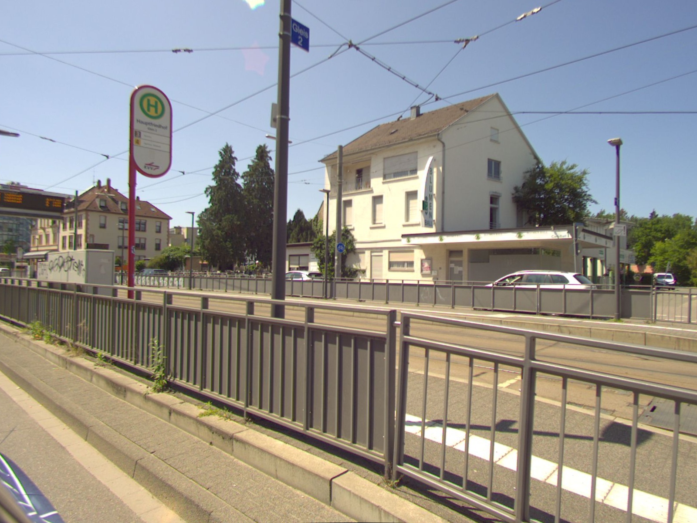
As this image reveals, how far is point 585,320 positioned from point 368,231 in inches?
849

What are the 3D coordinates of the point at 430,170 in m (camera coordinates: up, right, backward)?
(5.67, 5.29, -27.82)

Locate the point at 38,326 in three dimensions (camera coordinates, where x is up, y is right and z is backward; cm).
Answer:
(-106, -522, -743)

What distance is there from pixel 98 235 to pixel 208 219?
37.9 meters

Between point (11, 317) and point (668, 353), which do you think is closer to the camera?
point (668, 353)

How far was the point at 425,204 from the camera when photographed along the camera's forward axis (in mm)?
27329

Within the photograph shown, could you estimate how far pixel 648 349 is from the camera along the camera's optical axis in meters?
8.39

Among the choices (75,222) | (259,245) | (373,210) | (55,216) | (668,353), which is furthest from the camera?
(75,222)

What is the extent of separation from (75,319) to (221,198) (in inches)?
1811

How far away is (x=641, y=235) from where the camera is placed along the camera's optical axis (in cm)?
7323

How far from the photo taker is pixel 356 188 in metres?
34.8

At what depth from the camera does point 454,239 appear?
80.4 ft

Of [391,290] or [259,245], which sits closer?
[391,290]

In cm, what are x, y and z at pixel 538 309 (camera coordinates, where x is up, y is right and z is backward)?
(-137, 560, -1272)

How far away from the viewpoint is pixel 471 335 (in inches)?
411

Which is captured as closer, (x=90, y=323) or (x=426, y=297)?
(x=90, y=323)

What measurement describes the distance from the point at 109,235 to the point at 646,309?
84.2m

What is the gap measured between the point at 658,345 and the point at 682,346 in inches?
15.3

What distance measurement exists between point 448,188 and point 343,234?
29.2 ft

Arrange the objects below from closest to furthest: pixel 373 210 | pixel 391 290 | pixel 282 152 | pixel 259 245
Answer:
pixel 282 152
pixel 391 290
pixel 373 210
pixel 259 245

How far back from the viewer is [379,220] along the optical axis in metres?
31.4

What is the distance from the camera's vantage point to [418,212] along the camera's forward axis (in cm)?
2884

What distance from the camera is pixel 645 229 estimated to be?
241 feet
